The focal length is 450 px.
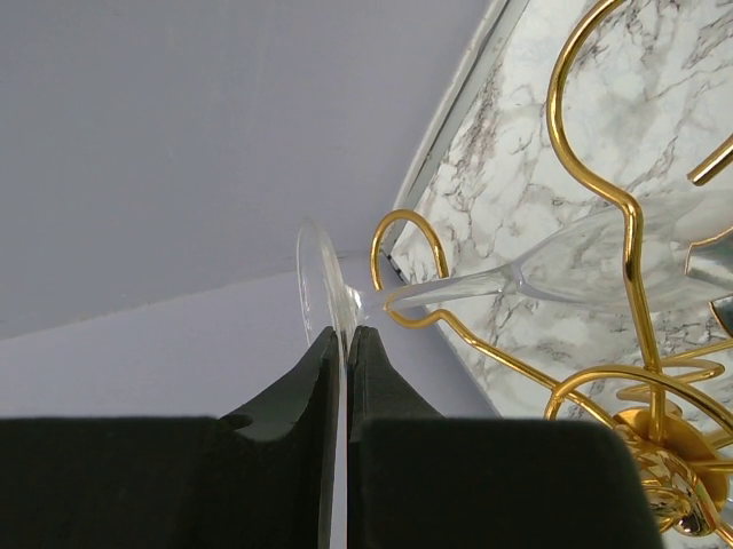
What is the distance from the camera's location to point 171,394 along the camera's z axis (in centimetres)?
50.0

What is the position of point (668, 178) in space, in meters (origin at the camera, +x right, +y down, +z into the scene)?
(0.246, -0.084, 0.367)

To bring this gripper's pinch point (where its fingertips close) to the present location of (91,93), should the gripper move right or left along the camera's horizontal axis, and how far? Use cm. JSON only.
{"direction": "left", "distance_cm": 21.2}

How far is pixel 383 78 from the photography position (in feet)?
1.589

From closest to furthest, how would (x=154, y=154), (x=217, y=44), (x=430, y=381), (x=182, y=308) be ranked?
(x=217, y=44)
(x=154, y=154)
(x=182, y=308)
(x=430, y=381)

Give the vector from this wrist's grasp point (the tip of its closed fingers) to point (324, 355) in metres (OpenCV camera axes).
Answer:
(-0.004, 0.000, -0.037)

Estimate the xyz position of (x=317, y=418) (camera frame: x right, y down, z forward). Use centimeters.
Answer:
(-0.9, 2.3, 7.6)

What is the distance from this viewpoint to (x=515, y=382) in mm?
541

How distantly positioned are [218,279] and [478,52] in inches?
16.75

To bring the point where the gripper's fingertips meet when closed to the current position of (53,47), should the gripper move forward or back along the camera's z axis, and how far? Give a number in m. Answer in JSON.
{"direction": "forward", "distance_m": 0.163}

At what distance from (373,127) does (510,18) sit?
182 millimetres

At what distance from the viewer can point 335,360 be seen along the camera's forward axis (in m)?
0.112

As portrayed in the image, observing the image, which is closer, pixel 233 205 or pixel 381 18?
pixel 381 18

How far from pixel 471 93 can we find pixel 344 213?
0.230m

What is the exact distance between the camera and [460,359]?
614 mm

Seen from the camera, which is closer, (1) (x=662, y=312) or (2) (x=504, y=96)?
(1) (x=662, y=312)

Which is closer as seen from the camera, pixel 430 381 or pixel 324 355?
pixel 324 355

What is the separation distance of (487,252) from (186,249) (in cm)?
35.9

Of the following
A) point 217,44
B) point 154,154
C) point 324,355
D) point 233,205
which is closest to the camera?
point 324,355

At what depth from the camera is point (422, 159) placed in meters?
0.602

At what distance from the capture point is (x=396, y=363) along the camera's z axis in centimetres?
62.9

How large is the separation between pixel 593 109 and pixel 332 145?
0.275 m

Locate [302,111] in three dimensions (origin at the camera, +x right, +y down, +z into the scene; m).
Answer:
(-0.071, -0.176, 0.466)

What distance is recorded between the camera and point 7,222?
0.392m

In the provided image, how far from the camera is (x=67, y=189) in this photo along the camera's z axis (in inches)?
15.60

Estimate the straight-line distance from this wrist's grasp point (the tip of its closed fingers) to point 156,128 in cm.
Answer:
34.6

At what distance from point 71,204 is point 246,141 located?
0.173 m
